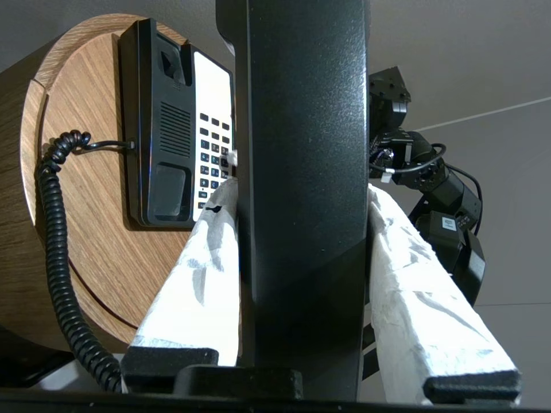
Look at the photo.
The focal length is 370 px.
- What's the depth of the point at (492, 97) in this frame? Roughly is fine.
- 94 centimetres.
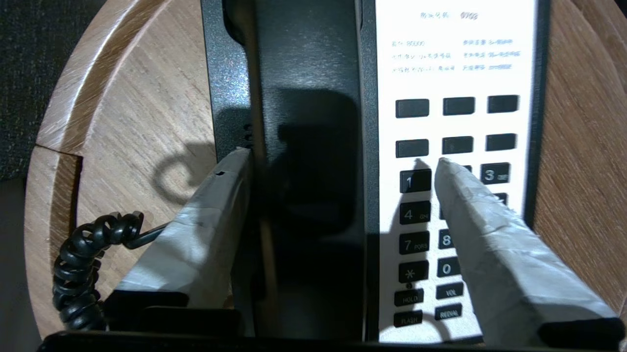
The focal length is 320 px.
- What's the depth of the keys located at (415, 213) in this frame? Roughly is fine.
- 14 centimetres.
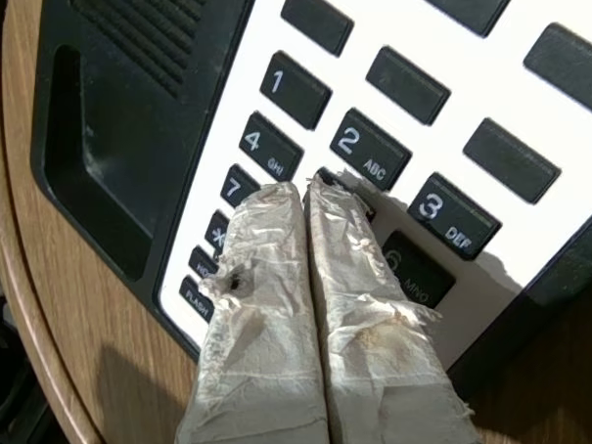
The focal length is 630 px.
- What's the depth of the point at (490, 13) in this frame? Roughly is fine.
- 10 centimetres.
